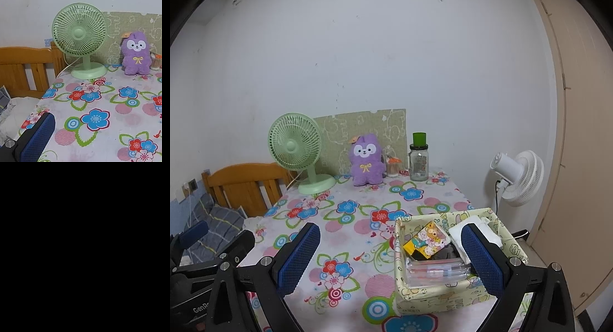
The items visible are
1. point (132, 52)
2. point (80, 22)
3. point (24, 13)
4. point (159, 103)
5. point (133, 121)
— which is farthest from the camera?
point (24, 13)

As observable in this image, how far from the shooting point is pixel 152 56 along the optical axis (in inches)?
25.12

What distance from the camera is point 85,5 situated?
1.546 ft

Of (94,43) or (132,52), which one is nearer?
(94,43)

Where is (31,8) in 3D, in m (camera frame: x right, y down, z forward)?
(-0.306, -0.404, 0.723)

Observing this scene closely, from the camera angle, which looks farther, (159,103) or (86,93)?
(86,93)

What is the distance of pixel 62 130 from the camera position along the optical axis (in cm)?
37.4

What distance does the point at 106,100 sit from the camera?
0.48 m

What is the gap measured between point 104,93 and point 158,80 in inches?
10.13

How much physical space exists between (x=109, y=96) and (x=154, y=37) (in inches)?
16.98

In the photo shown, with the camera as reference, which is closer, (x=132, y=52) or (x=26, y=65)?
(x=132, y=52)

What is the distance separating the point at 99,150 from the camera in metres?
0.30

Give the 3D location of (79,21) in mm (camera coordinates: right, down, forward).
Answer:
(-13, -215, 494)

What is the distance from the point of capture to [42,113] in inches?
17.66

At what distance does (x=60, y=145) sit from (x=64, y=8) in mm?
449

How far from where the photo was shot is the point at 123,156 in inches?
10.85

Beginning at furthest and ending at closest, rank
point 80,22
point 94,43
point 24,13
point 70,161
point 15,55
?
point 15,55
point 24,13
point 94,43
point 80,22
point 70,161

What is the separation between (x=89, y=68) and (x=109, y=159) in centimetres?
46.5

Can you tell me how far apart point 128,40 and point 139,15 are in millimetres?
156

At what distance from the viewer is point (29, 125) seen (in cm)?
39.9

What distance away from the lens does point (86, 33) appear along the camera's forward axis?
0.51 metres

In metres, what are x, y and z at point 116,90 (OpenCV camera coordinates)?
(0.135, 0.036, 0.529)

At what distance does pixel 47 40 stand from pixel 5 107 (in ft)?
1.62
